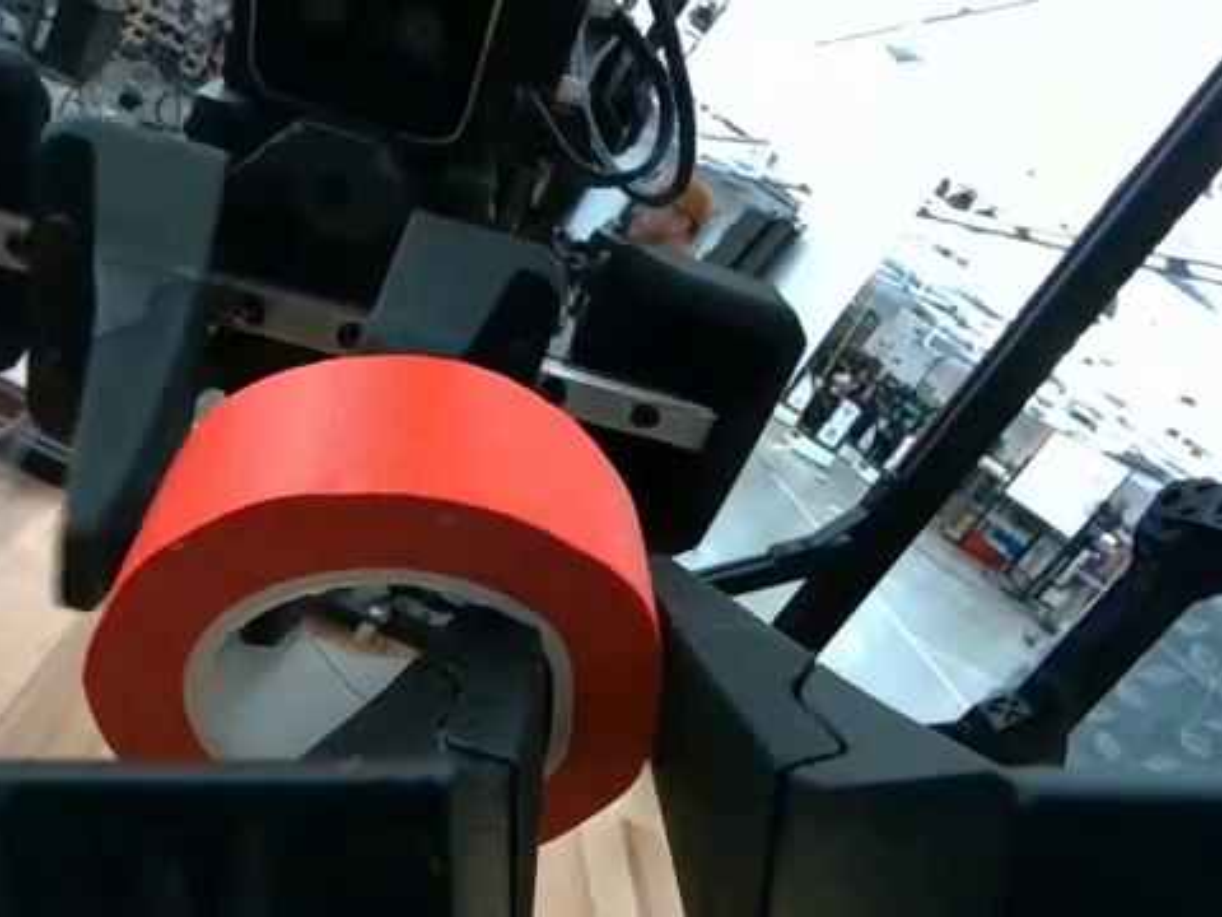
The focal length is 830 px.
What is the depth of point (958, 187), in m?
4.53
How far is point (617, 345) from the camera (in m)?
0.17
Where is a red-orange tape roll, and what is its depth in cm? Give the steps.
Location: (383, 469)
Edges: (143, 530), (657, 632)
Size in pixels = √((657 − 143)² + (632 − 530)²) = 524 px
Physical size ≈ 5.4 cm
Depth = focal length × physical size ÷ size in pixels = 830 × 5.4 ÷ 524 = 8.6 cm
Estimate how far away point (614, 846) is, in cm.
56.8
